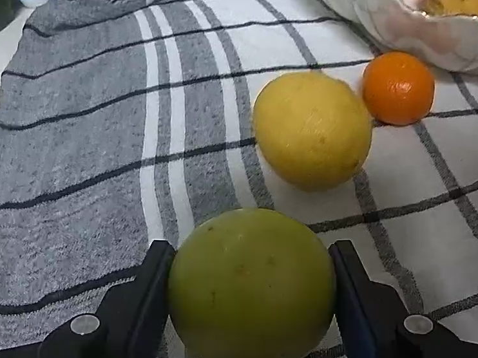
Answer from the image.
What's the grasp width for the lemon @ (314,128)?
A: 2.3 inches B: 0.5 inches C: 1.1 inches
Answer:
A
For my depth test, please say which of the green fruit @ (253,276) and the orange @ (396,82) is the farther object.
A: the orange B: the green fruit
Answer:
A
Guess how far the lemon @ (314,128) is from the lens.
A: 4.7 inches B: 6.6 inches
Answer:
B
